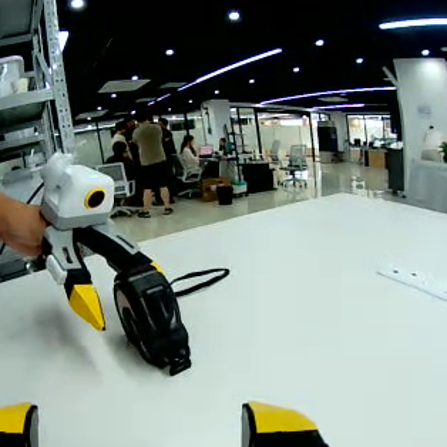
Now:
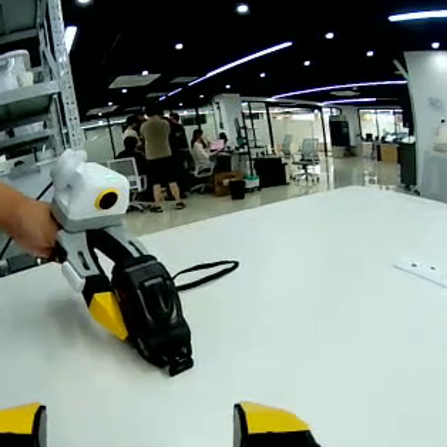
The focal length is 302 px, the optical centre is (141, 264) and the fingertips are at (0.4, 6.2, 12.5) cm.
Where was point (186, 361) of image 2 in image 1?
[185, 362]
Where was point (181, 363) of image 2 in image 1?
[180, 364]
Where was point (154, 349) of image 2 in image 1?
[156, 351]
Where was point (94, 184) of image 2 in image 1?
[82, 184]
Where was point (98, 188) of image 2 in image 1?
[87, 188]
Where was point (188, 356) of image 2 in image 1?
[187, 357]
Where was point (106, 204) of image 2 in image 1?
[93, 202]
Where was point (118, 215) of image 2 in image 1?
[104, 214]
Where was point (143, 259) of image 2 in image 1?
[144, 269]
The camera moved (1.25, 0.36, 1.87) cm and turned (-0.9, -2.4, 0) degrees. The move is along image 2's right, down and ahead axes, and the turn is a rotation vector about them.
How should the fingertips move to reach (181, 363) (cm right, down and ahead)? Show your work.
In image 1: (180, 364)
Lens distortion: small
With the camera's turn undone = (180, 364) rotated by (0.9, 2.4, 0) degrees = (193, 359)
Disparity in x = 193 - 181 = 12 px
Pixels from centre = 193 - 141 = 52 px
Depth = (focal length × move right - pixels from centre × move ahead) / disparity = (302 × 1.25 - 52 × 1.87) / 12 = (377.5 - 97.24) / 12 = 280.26 / 12 = 23.4 cm
Right of the camera ≈ 3.2 cm
Down from the camera ≈ 8.1 cm
Offset = (right, down, depth) - fingertips = (3.2, 8.1, 23.4) - (0.4, 6.2, 12.5) = (2.8, 1.9, 10.9) cm
If I closed now, would that point be between the fingertips? no
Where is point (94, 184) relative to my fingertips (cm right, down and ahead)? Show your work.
In image 1: (82, 184)
Lens distortion: small
With the camera's turn undone = (82, 184) rotated by (0.9, 2.4, 0) degrees = (95, 180)
Disparity in y = 180 - 184 = -4 px, too small to triangulate
Depth by eye ≈ 28.9 cm
Right of the camera ≈ -4.7 cm
Down from the camera ≈ -7.9 cm
Offset = (right, down, depth) - fingertips = (-4.7, -7.9, 28.9) - (0.4, 6.2, 12.5) = (-5.1, -14.1, 16.4) cm
If I closed now, would that point be between the fingertips? no
